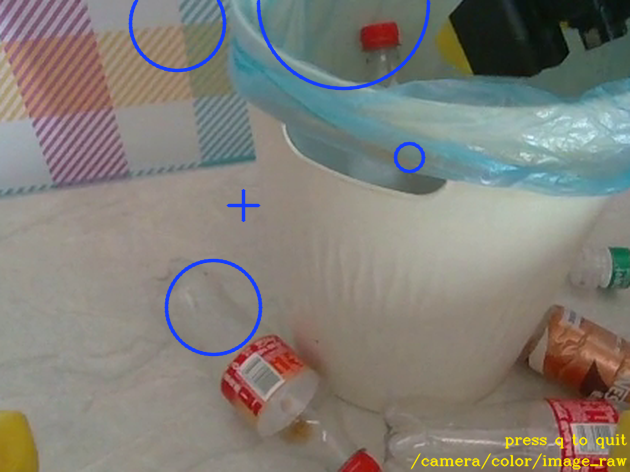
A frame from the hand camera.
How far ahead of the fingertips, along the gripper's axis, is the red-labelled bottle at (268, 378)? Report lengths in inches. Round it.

10

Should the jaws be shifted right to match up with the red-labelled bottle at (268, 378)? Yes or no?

no

